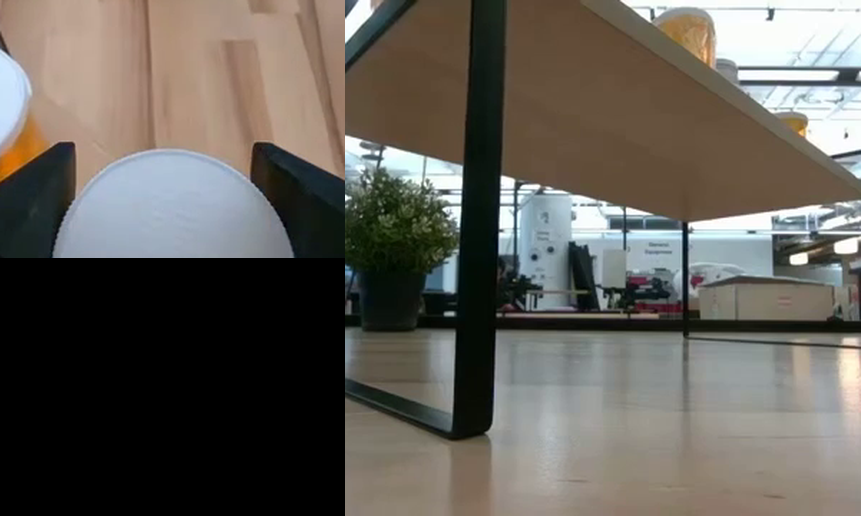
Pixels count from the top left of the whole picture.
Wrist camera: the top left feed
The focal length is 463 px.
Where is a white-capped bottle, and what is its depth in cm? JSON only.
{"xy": [172, 243], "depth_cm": 7.9}
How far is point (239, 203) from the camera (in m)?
0.082
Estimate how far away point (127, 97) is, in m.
0.382
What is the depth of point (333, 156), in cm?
35.5
